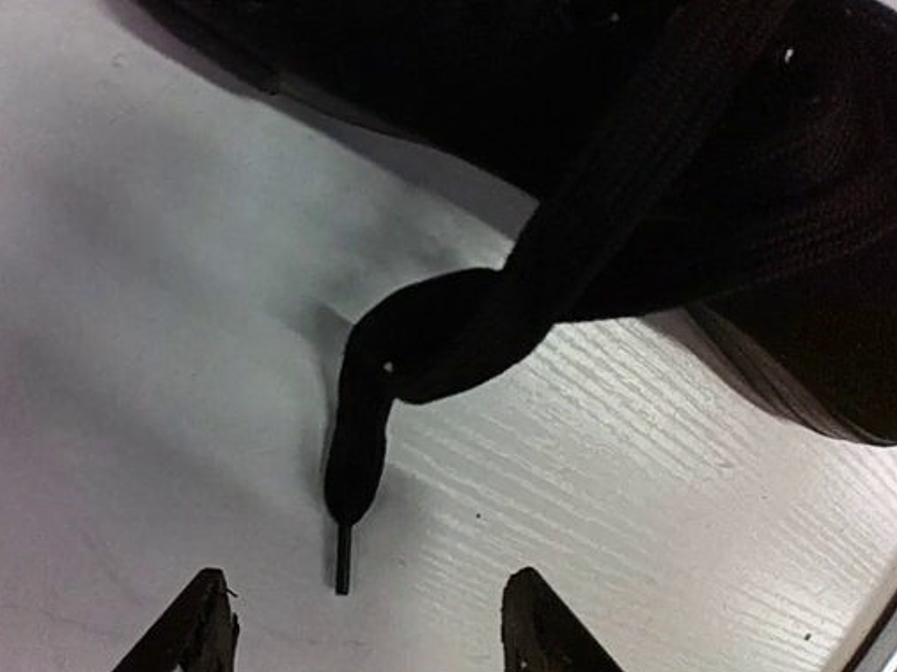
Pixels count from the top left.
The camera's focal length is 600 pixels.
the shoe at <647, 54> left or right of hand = right
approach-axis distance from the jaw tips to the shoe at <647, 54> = 0.017 m
